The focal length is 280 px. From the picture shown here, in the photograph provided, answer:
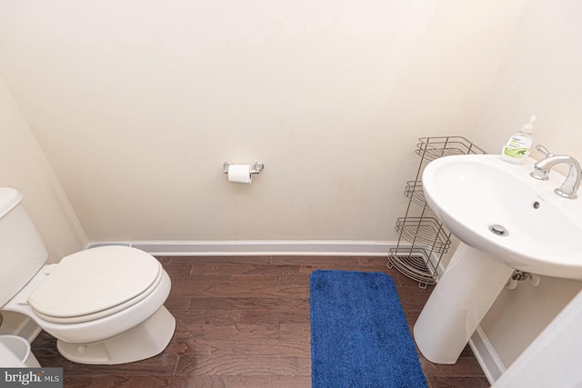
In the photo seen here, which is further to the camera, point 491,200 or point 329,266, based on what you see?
point 329,266

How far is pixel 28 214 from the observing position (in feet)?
4.06

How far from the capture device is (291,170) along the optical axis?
4.96 feet

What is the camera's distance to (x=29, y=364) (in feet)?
3.59

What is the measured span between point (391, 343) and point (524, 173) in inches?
35.9

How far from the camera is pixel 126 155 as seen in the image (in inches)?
57.6

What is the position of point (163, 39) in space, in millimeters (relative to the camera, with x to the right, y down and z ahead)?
(-531, -643, 1175)

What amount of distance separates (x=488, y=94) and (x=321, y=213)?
3.25 ft

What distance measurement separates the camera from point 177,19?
114 centimetres

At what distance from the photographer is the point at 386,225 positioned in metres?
1.71

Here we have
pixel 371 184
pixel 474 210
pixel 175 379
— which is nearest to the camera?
pixel 474 210

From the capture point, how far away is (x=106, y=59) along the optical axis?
1.21m

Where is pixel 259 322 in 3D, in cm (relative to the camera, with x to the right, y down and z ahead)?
(-16, 64, 142)

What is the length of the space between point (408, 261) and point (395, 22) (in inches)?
51.7

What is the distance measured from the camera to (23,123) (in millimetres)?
1346

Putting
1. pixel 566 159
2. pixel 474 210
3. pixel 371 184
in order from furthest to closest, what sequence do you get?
1. pixel 371 184
2. pixel 474 210
3. pixel 566 159

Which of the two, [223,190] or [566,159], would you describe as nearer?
[566,159]

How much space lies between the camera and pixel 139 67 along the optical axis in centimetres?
123

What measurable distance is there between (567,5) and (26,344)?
7.59 ft

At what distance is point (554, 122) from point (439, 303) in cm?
78

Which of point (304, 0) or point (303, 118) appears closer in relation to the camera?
point (304, 0)

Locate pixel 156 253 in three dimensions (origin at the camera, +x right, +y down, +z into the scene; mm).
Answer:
(-856, 383, 1803)

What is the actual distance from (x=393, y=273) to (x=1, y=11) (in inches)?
86.8
